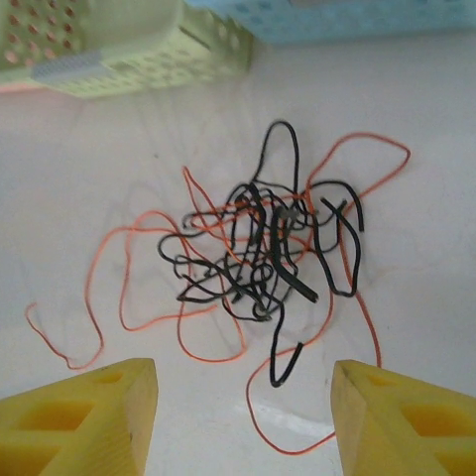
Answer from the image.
**Question:** Toward the pale green basket at x=33, y=30: does the blue basket at x=279, y=22 go closer to the camera or farther from the camera?
**Answer:** farther

**Question:** To reach the blue basket at x=279, y=22, which way would the pale green basket at x=33, y=30 need to slide across the image, right or left?
**Answer:** right

